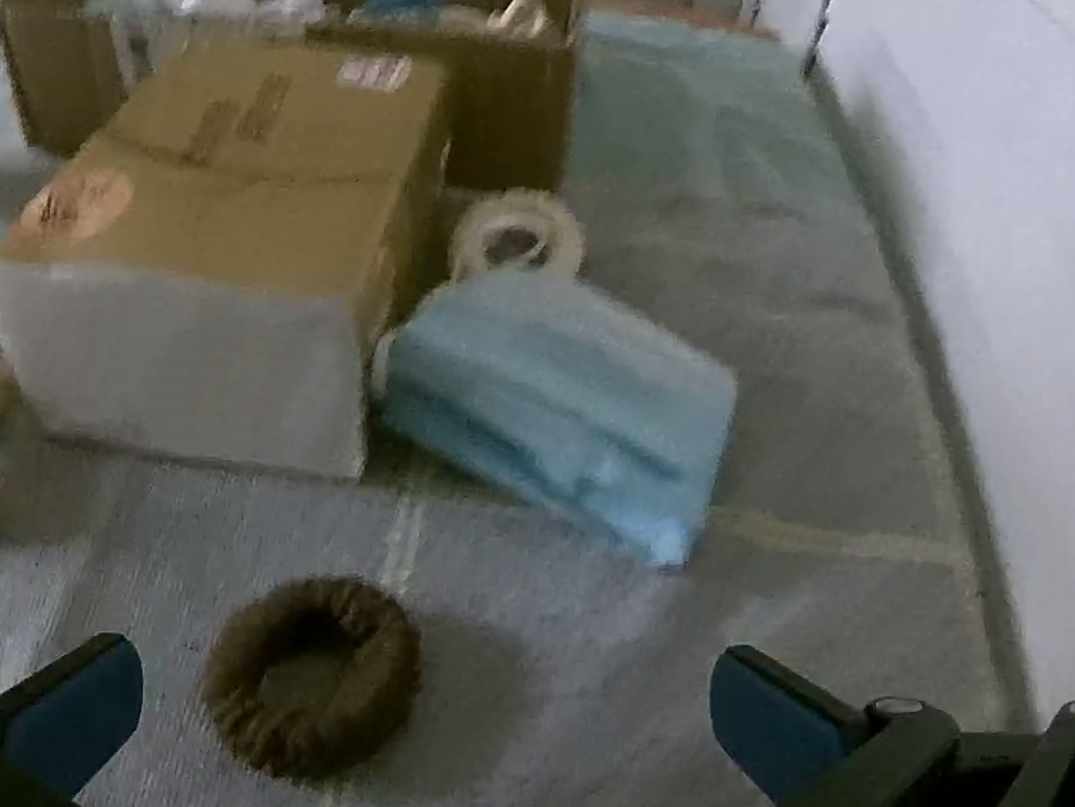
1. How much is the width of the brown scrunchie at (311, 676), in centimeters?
approximately 4.5 centimeters
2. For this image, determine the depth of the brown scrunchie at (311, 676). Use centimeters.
approximately 17.9 centimeters
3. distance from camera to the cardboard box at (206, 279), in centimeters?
approximately 18.2 centimeters
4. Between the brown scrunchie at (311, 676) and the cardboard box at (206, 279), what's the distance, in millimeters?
approximately 86 millimeters
